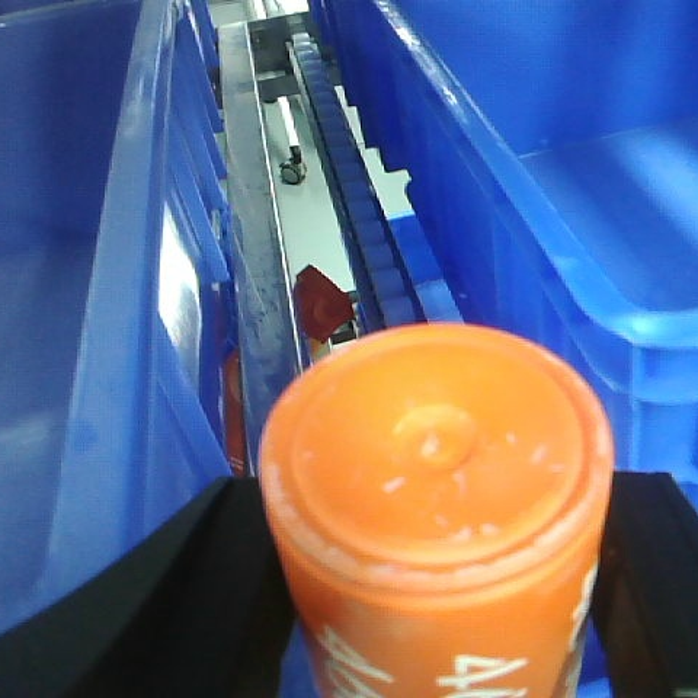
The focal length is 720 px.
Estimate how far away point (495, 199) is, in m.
0.323
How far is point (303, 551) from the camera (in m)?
0.085
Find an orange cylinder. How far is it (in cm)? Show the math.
Location: (436, 450)
Opposite edges: (266, 510), (608, 510)
Apparent span = 608 - 266 = 342 px
Real span ~ 4.2 cm
Distance from the camera = focal length * real span / apparent span = 720 * 4.2 / 342 = 8.8 cm
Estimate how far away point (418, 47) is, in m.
0.424
